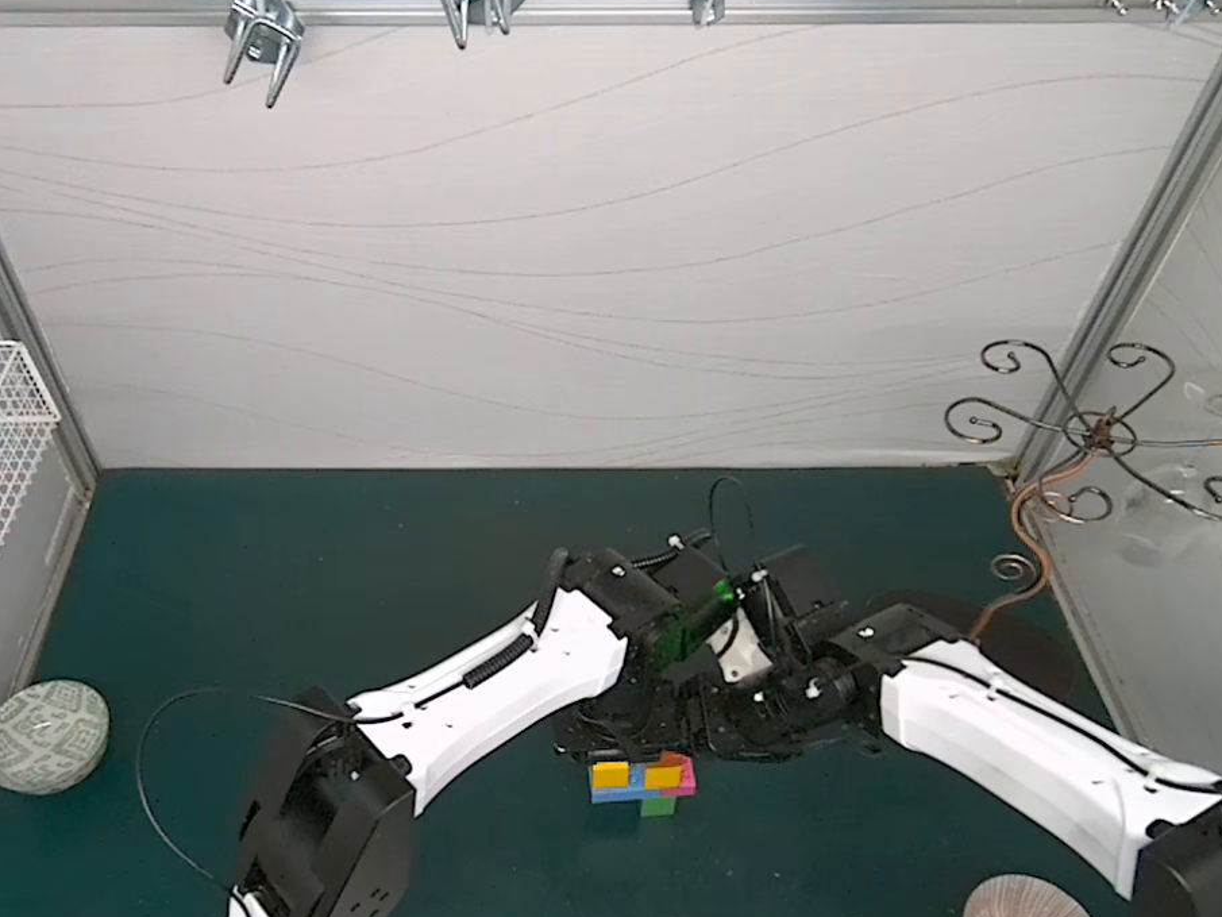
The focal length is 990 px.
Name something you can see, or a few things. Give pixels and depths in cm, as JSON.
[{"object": "copper curled hook stand", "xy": [1086, 439], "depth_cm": 82.5}]
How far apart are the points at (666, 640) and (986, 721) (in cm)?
19.5
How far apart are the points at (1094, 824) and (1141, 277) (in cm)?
78.2
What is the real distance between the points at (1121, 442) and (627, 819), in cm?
53.9
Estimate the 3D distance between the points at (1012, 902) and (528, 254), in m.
0.772
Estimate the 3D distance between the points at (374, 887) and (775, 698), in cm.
34.5
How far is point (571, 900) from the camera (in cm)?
88.6
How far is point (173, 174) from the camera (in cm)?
96.7
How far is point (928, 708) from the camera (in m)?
0.585
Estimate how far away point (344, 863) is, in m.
0.523
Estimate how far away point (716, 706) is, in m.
0.779
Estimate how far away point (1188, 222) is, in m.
0.980
